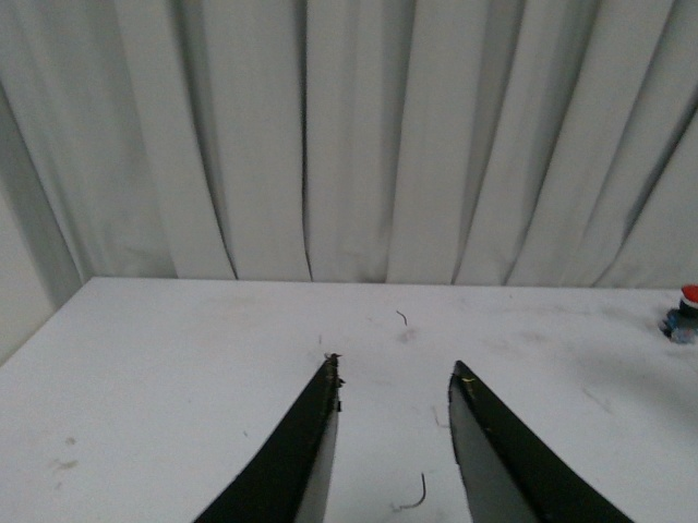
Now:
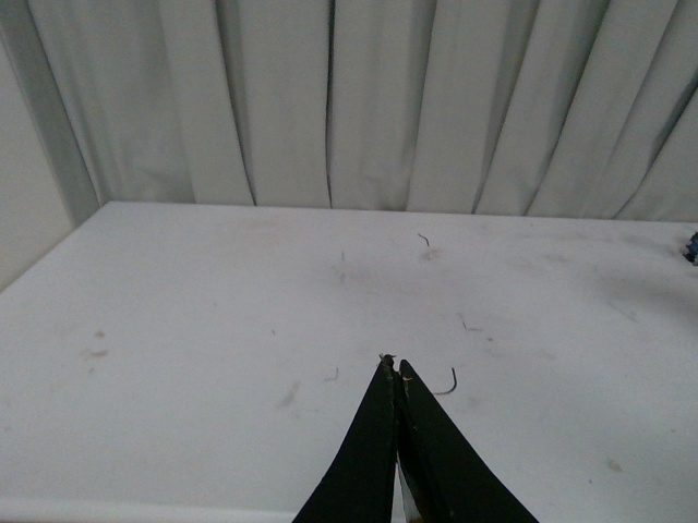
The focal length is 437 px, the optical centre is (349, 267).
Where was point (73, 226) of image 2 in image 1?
[53, 309]
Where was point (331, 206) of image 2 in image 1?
[311, 279]
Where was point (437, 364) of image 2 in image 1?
[408, 470]
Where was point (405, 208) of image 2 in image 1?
[384, 280]
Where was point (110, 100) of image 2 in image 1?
[89, 187]
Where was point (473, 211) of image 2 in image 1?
[453, 282]
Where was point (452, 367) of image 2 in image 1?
[421, 473]
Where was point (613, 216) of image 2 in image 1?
[592, 284]
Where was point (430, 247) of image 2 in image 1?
[407, 327]
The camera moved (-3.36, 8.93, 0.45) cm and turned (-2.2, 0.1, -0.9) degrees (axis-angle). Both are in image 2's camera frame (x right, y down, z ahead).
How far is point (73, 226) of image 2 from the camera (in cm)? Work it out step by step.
Match in image 1: (53, 309)
Lens distortion: small
Without the rotation = (53, 309) rotated by (2.2, -0.1, 0.9) degrees = (52, 288)
Shift in y = 288 - 226 = 62 px
Pixels from centre = 288 - 267 = 21 px
Depth = (focal length * move down - pixels from centre * move ahead) / shift = (437 * 8.93 - 21 * 0.45) / 62 = (3902.41 - 9.45) / 62 = 3892.96 / 62 = 62.8 cm
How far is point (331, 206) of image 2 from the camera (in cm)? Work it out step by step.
Match in image 1: (311, 279)
Lens distortion: small
Without the rotation = (311, 279) rotated by (2.2, -0.1, 0.9) degrees = (310, 262)
Shift in y = 262 - 206 = 56 px
Pixels from centre = 262 - 267 = -5 px
Depth = (focal length * move down - pixels from centre * move ahead) / shift = (437 * 8.93 - (-5) * 0.45) / 56 = (3902.41 - (-2.25)) / 56 = 3904.66 / 56 = 69.7 cm
